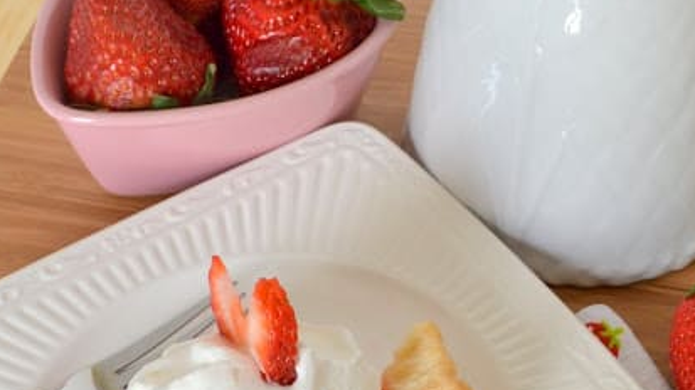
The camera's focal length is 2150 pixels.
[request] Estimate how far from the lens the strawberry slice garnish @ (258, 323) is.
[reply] 52.1 centimeters
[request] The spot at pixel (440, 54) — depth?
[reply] 60.5 centimeters
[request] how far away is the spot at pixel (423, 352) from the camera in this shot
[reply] 55.7 centimeters
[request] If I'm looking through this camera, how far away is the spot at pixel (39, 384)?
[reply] 57.0 centimeters
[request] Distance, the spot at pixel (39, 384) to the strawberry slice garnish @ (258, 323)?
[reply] 8.1 centimeters
